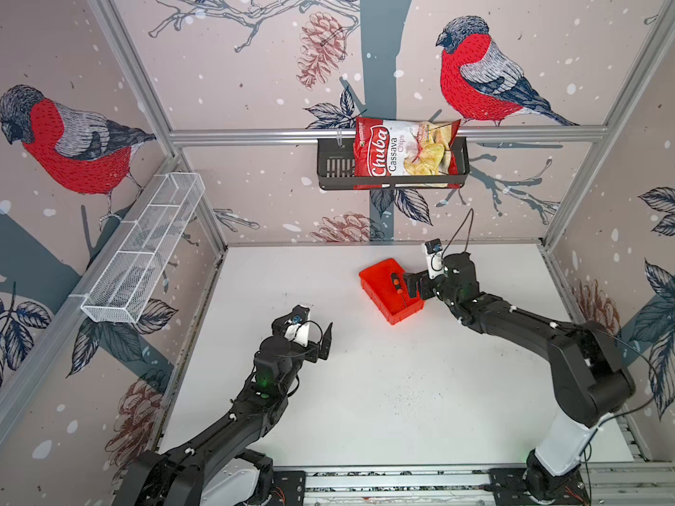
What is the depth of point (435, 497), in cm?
74.4
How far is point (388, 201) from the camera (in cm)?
115.7
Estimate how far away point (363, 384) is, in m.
0.903
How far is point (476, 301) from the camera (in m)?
0.716
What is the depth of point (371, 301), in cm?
107.5
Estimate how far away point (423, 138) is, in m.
0.865
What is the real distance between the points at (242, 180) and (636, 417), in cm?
128.8
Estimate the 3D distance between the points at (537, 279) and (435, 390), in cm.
53.7
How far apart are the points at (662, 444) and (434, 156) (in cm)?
88.4
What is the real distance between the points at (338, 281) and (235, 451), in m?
0.634
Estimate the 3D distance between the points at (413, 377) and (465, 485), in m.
0.263
